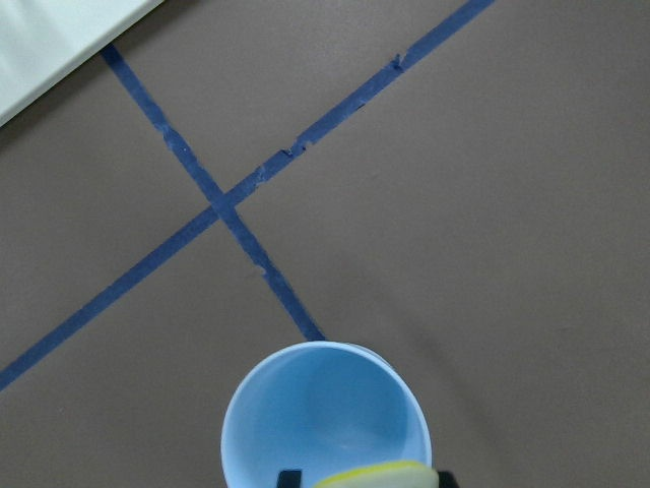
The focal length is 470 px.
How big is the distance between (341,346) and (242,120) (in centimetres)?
15.7

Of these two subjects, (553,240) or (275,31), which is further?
(275,31)

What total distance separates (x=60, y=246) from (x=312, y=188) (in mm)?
159

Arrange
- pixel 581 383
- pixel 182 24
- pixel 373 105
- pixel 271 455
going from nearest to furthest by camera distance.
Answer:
pixel 271 455 → pixel 581 383 → pixel 373 105 → pixel 182 24

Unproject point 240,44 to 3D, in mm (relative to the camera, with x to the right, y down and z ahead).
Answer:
(-51, -118, 281)

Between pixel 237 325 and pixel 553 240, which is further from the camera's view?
pixel 237 325

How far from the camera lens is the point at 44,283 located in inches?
11.23

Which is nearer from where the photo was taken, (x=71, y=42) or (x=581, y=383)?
(x=581, y=383)

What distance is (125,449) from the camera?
267 mm

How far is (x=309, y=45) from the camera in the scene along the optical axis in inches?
10.77

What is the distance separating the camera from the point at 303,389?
0.247 metres

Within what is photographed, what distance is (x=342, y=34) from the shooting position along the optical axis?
27.1cm

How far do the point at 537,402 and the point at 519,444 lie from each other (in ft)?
0.076

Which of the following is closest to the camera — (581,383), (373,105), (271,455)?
(271,455)

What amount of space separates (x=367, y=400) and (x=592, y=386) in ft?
0.367

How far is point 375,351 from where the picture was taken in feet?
0.820

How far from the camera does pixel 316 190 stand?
0.867 ft

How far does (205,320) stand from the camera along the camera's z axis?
0.875ft

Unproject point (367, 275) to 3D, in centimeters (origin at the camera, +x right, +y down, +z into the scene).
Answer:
(2.2, 1.8, 25.5)

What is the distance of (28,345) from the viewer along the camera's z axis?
283mm

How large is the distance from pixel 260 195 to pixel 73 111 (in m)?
0.135

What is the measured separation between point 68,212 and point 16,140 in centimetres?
6.2

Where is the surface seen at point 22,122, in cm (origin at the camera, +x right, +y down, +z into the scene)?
(-19.4, -7.7, 30.0)
